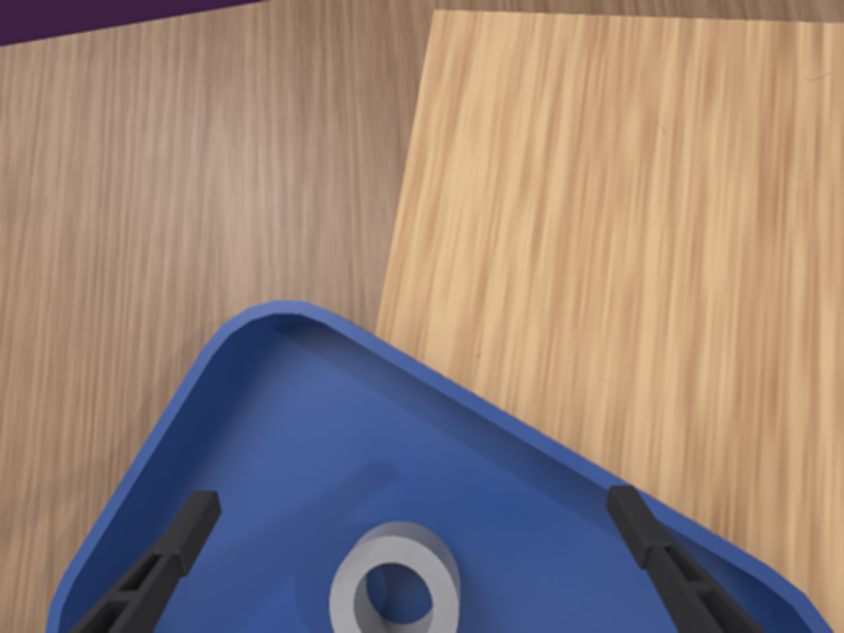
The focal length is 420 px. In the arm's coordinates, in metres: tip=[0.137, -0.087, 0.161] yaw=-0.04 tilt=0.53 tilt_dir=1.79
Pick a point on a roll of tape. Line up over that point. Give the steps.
Roll of tape: pixel (406, 550)
Spot straight below the gripper: (439, 454)
Error right in the picture ≈ -0.012 m
Error up in the picture ≈ -0.034 m
Picture right, in the arm's axes = (cos(yaw), sin(yaw)) = (cos(-0.04), sin(-0.04)) = (0.999, -0.040)
Picture up, in the arm's axes = (-sin(yaw), cos(yaw)) = (0.040, 0.999)
Move = error right × picture right + error up × picture up = -0.012 × (0.999, -0.040) + (-0.034) × (0.040, 0.999) = (-0.013, -0.033) m
Target = tip + move = (0.137, -0.087) + (-0.013, -0.033) = (0.124, -0.120) m
Length of the move = √((-0.013)² + (-0.033)²) = 0.035 m
Already lined up (within 0.02 m)? 0.035 ≥ 0.02, so no
